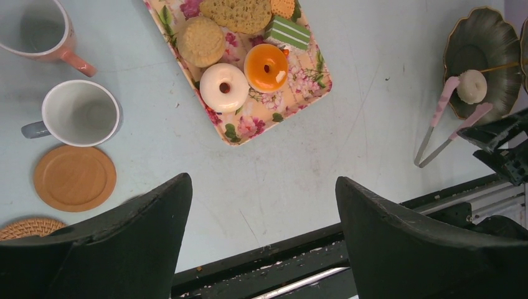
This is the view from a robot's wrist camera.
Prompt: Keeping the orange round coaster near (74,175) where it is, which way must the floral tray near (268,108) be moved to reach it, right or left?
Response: Left.

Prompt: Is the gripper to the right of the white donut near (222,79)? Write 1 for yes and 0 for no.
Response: 1

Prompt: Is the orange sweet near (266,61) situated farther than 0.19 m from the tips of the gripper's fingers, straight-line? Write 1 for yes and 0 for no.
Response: 1

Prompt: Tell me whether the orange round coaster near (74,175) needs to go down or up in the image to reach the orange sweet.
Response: Up.

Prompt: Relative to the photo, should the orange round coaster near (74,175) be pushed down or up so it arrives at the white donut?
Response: Up.

